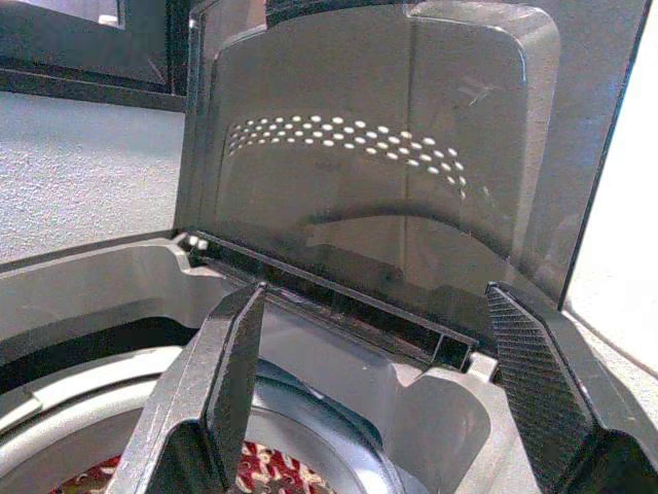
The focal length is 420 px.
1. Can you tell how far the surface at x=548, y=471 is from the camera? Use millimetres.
78 mm
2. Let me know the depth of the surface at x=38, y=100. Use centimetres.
48.6 cm
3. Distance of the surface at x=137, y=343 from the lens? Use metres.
0.471 m
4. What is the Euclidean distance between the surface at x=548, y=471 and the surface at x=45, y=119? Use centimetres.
59.8 cm
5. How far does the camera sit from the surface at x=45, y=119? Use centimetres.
49.7 cm
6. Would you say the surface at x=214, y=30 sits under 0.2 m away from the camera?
No
